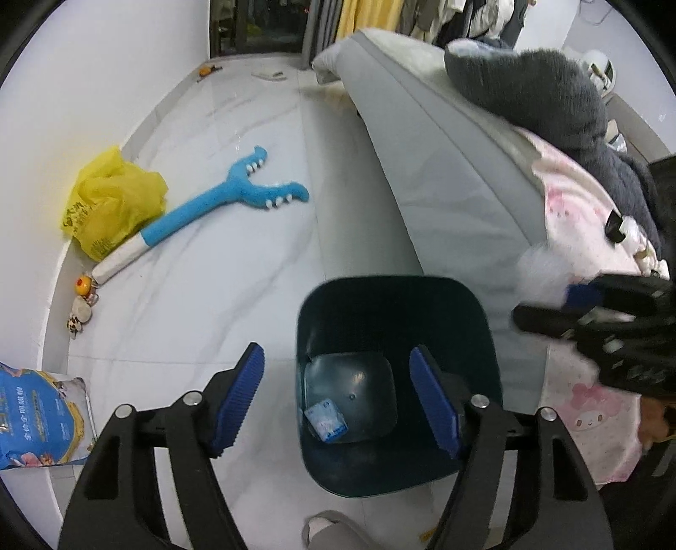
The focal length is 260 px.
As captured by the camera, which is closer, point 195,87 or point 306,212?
point 306,212

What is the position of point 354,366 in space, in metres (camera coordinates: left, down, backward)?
(-0.037, 0.169, -0.497)

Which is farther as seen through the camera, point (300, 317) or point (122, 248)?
point (122, 248)

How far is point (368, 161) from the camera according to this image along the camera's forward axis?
2.726 feet

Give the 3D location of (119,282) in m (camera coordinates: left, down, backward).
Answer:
(0.548, 0.005, -0.490)

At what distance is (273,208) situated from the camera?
0.67m

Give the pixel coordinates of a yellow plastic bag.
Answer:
(109, 207)

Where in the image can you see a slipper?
(329, 529)

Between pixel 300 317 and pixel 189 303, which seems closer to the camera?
pixel 300 317

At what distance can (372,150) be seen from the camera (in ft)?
2.85

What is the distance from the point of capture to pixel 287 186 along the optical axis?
2.195 feet

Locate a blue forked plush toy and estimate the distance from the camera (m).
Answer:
(219, 195), 0.615 m

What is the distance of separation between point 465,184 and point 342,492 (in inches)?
14.78

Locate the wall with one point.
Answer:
(31, 183)

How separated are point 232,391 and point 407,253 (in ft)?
2.08

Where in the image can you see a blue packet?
[33, 423]

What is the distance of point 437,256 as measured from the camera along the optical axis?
36.6cm

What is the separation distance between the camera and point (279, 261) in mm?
593

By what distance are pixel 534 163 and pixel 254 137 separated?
2.985 feet

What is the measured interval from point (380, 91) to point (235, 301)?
61.2 centimetres

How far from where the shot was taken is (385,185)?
77.8cm

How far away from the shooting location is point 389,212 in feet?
2.38

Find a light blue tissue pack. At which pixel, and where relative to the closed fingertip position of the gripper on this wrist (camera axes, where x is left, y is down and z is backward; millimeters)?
(325, 421), offset (20, 219, -290)
